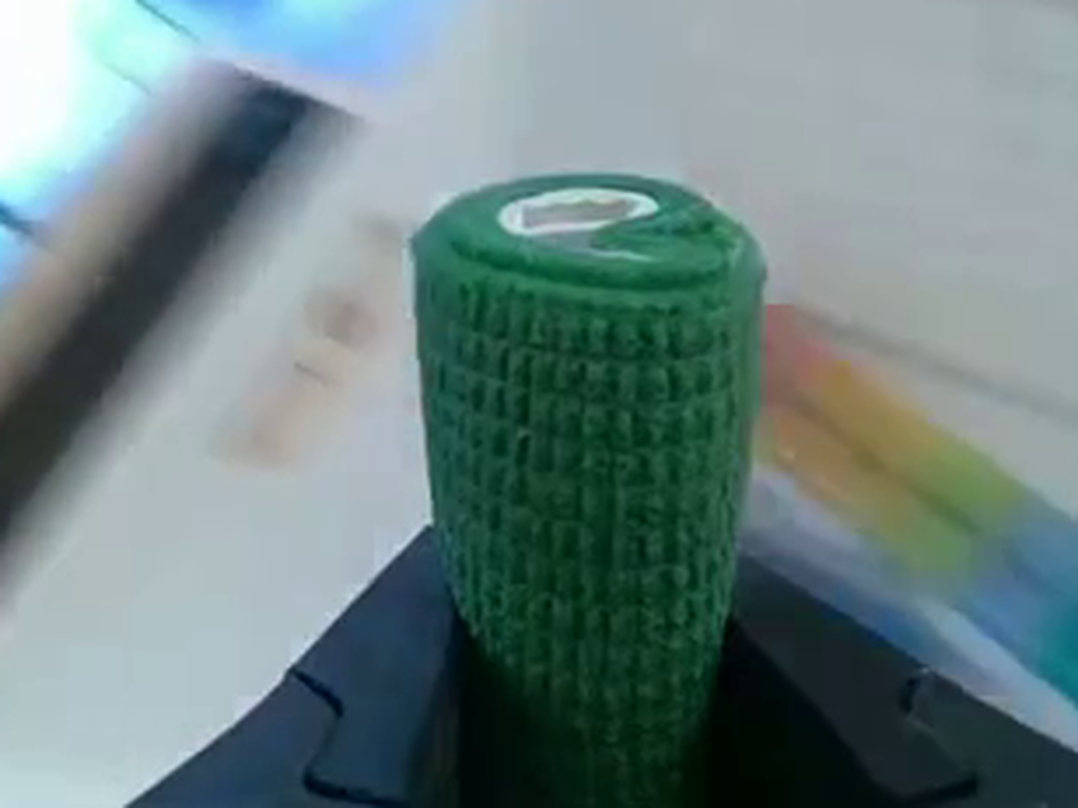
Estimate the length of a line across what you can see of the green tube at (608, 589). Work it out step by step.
True size ≈ 2.0 cm
Edge pixels: (453, 589), (729, 589)
Apparent size = 729 - 453 = 276 px
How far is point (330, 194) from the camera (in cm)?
30.5
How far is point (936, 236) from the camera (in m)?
0.352
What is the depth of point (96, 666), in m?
0.303
